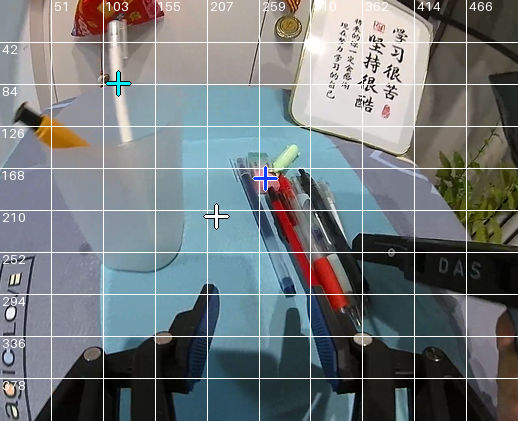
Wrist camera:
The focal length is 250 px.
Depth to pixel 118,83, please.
10.8 cm
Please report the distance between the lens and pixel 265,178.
21.1 cm
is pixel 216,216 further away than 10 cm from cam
yes
